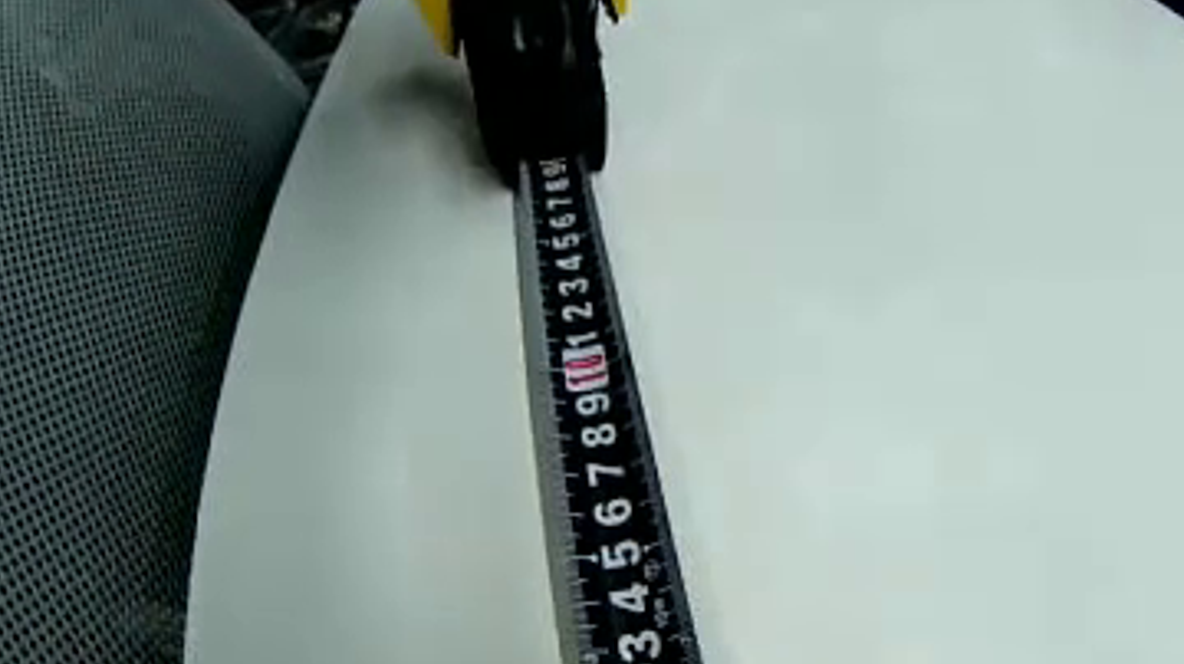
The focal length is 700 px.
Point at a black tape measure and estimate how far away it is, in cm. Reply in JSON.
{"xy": [623, 603], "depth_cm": 13.8}
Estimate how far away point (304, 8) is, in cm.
128.3
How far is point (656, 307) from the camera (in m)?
0.196
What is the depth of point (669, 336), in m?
0.189
